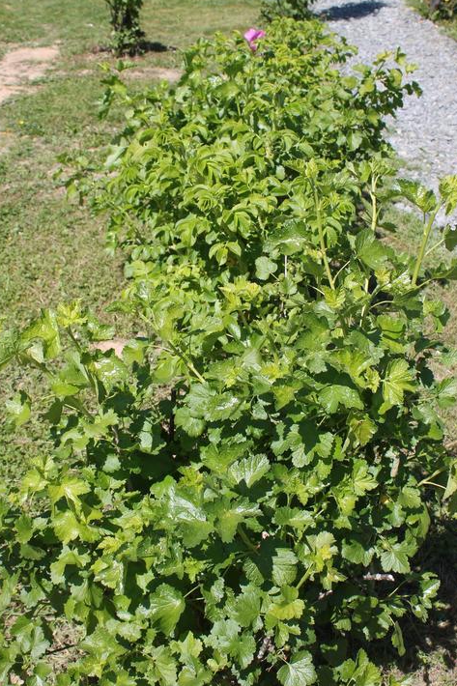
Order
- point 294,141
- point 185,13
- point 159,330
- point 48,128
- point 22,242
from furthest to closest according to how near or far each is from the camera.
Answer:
point 185,13 → point 48,128 → point 22,242 → point 294,141 → point 159,330

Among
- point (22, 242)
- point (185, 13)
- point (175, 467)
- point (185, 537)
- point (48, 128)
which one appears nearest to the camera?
point (185, 537)

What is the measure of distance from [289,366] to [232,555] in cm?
46

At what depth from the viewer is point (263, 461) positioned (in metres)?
1.57

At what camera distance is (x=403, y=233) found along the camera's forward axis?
493cm

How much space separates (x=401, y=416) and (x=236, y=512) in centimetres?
67

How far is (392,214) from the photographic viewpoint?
5.17 meters

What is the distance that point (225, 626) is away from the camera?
5.37ft

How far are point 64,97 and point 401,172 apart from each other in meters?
4.19

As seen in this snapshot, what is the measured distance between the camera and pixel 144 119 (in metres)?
3.01

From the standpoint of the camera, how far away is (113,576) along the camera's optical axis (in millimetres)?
1595

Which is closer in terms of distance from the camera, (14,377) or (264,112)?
(264,112)

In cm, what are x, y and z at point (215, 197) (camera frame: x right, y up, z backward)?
(-4, 49, -234)

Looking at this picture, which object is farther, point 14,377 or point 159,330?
point 14,377

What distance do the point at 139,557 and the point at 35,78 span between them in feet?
27.4

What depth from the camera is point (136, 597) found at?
5.69ft

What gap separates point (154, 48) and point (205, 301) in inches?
333

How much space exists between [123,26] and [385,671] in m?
9.07

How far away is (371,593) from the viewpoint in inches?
83.4

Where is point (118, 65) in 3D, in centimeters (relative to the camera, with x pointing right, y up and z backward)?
(-49, 123, -306)

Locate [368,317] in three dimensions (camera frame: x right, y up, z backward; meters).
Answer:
(0.36, 0.07, -1.79)

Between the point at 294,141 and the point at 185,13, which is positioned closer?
the point at 294,141

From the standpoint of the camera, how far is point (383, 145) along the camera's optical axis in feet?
10.5
